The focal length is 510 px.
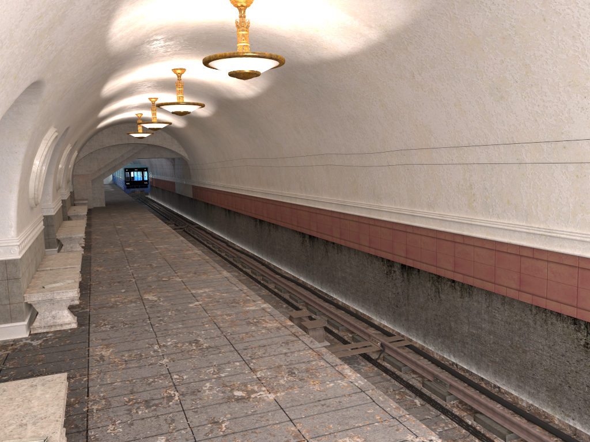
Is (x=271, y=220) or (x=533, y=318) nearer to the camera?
(x=533, y=318)

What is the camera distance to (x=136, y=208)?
24316 mm

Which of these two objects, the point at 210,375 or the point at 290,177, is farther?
the point at 290,177

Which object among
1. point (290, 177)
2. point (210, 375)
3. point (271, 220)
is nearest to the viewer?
point (210, 375)

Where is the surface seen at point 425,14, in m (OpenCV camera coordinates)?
(1.39, -2.20, 5.44)

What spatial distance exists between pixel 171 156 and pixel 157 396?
23.8 meters

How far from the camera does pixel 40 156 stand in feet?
23.2

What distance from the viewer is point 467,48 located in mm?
5511

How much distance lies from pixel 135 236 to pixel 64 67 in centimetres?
1008

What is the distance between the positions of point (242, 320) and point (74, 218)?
42.5 feet

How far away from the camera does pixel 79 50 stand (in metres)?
5.23

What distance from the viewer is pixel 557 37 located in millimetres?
4586

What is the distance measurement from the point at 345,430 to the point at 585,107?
12.1ft

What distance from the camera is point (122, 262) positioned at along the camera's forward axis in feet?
35.6

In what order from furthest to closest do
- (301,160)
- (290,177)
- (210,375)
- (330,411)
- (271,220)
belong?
(271,220)
(290,177)
(301,160)
(210,375)
(330,411)

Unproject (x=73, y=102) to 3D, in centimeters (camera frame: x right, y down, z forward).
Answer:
(-348, -187, 802)

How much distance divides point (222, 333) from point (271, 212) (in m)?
8.67

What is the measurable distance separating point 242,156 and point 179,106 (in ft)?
19.6

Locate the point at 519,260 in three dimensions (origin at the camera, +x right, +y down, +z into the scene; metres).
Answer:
(2.70, 0.48, 6.13)

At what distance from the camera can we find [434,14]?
5360 mm

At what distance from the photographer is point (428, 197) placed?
7.67 metres

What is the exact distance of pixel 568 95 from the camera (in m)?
4.92

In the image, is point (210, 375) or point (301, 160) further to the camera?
point (301, 160)
